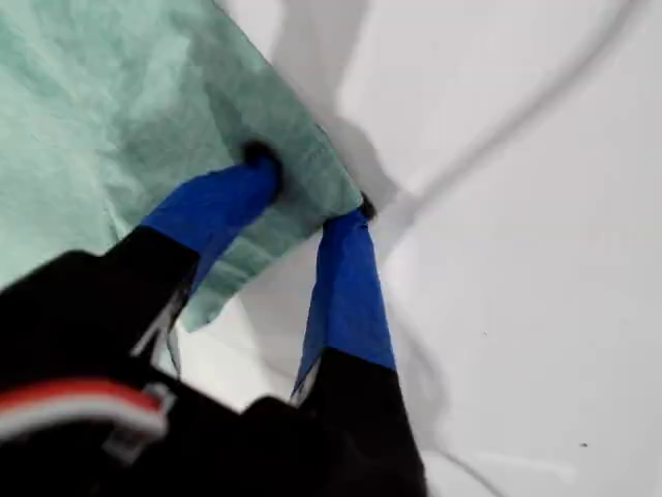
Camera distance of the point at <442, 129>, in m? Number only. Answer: 0.162
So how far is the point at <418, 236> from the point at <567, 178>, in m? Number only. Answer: 0.053
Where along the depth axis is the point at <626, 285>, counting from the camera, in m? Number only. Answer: 0.173
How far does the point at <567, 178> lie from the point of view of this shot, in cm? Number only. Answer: 16.0
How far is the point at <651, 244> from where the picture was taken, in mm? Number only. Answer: 163
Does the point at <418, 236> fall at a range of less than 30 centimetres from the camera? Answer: Yes
